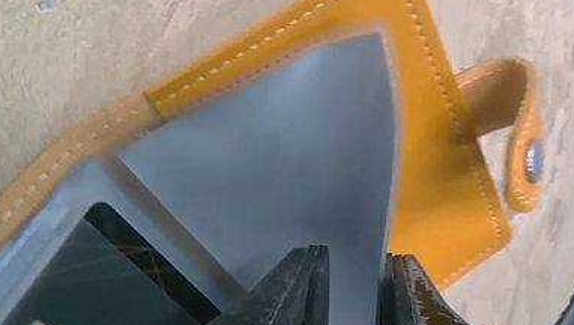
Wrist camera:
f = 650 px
How far is the point at (102, 95) from where the picture was taken (cm)? Format: JSON
Answer:
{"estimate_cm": 14.0}
Along the viewing direction, how far away is the point at (416, 63) (cm)? Format: JSON
Answer:
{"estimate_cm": 14.2}
What's the camera's distance to the point at (558, 313) (cm)? Format: JSON
Answer:
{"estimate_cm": 36.0}
